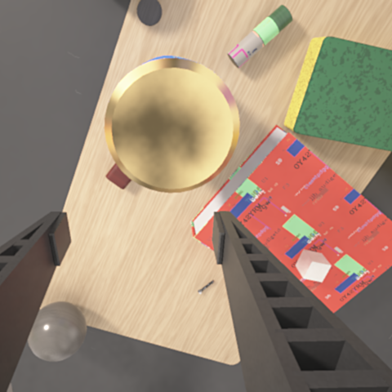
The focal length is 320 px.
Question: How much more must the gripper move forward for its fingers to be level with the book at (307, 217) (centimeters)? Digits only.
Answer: 13.6

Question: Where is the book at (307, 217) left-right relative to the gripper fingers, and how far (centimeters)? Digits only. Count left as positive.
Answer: -13.2

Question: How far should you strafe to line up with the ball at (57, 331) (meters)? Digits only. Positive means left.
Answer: 0.097

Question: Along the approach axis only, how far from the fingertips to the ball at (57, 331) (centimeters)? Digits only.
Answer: 11.2

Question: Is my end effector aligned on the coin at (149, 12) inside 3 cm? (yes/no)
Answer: no

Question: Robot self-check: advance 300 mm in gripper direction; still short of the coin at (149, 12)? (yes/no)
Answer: no

